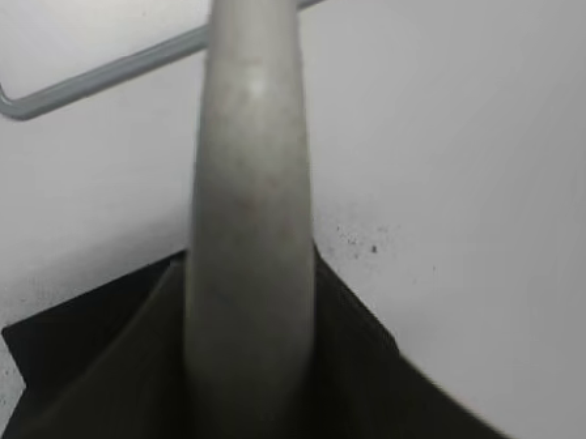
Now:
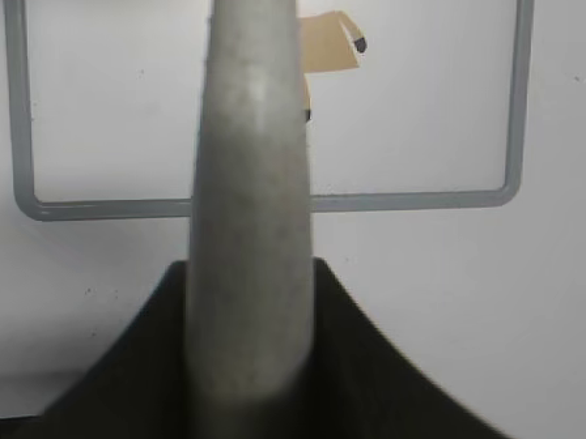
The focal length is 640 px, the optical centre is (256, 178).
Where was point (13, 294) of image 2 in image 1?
[25, 193]
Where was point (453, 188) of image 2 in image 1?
out of view
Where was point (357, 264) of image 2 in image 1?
[310, 58]
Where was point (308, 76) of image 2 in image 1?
out of view
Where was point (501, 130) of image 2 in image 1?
out of view
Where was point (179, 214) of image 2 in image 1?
[133, 71]
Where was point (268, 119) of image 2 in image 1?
moved
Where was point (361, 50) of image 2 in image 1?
out of view
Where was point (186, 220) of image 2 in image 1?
[142, 75]
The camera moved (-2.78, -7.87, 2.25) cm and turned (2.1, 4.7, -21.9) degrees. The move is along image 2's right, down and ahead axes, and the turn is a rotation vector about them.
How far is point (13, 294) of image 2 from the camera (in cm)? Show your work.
Same point in image 1: (25, 193)
Lens distortion: small
With the camera's turn undone = (25, 193) rotated by (-2.1, -4.7, 21.9) degrees = (-28, 117)
Parallax in y = 117 - 294 = -177 px
Pixels from centre = 117 - 178 = -61 px
Depth = (focal length · move down - pixels from centre · move ahead) / parallax = (640 · (-7.87) - (-61) · 2.25) / (-177) = (-5036.8 - (-137.25)) / (-177) = -4899.55 / (-177) = 27.7 cm
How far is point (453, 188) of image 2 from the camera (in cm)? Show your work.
Same point in image 1: out of view, so can't triangulate
Estimated depth ≈ 29.3 cm
